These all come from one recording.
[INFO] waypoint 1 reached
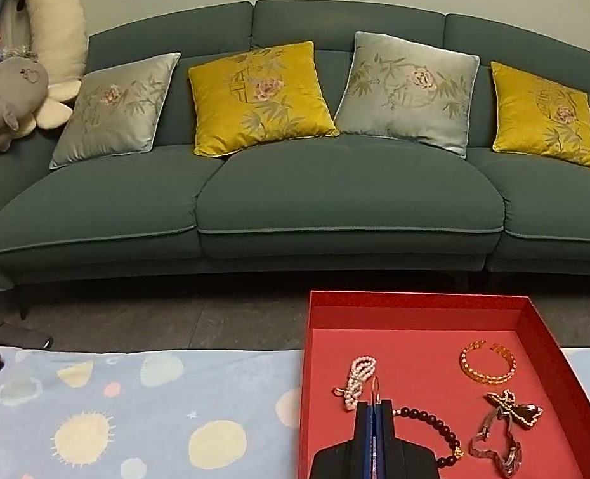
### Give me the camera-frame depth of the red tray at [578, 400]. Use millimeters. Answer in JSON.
{"result_mm": 247}

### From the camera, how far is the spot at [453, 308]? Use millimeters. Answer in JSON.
{"result_mm": 383}

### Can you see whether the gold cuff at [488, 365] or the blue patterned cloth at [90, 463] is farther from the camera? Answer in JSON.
{"result": "gold cuff"}

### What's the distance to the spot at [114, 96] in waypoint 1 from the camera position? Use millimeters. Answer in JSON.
{"result_mm": 1153}

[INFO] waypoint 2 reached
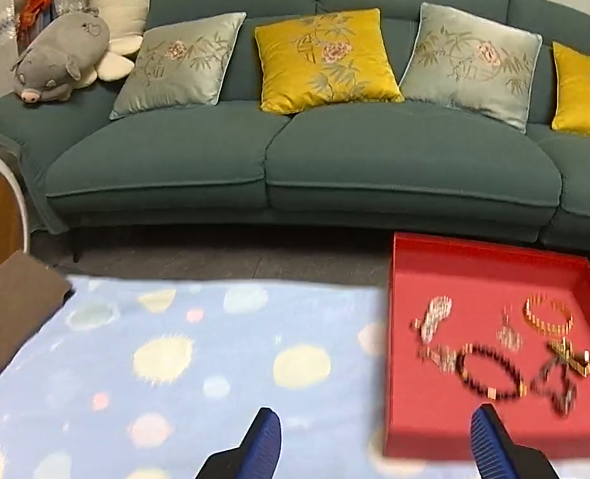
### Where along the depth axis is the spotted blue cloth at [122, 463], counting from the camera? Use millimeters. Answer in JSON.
{"result_mm": 259}

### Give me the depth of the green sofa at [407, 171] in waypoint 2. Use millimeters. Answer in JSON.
{"result_mm": 832}

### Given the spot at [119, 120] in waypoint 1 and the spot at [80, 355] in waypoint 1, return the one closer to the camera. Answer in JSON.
{"result": "spot at [80, 355] in waypoint 1"}

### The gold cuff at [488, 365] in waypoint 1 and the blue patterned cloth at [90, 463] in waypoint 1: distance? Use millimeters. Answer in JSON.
{"result_mm": 393}

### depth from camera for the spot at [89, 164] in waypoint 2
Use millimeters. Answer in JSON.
{"result_mm": 986}

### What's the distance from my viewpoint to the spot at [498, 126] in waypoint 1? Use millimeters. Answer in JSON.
{"result_mm": 1128}

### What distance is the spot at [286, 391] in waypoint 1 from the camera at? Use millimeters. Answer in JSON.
{"result_mm": 337}

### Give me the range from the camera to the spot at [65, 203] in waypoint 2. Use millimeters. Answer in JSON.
{"result_mm": 1022}

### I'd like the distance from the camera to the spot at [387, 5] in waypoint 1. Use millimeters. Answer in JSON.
{"result_mm": 1282}

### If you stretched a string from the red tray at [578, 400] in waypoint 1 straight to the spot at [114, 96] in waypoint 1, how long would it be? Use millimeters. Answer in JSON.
{"result_mm": 1387}

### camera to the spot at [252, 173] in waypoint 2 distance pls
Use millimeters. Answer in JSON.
{"result_mm": 902}

